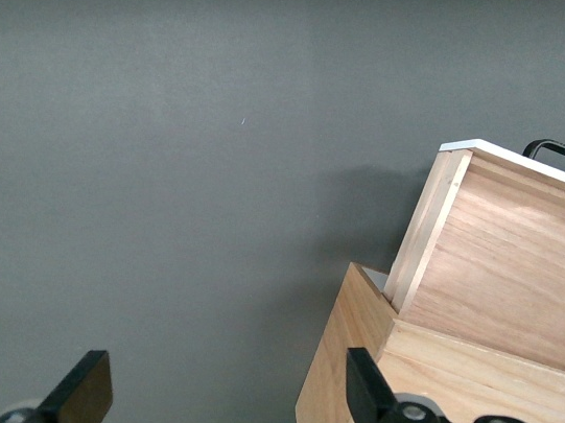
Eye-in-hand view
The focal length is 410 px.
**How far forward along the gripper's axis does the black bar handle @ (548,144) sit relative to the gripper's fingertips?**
About 275 millimetres, forward only.

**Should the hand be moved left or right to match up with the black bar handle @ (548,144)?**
Right, that's it.

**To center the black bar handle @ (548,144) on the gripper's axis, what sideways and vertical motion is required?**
Move the gripper 322 millimetres to the right and 122 millimetres up.

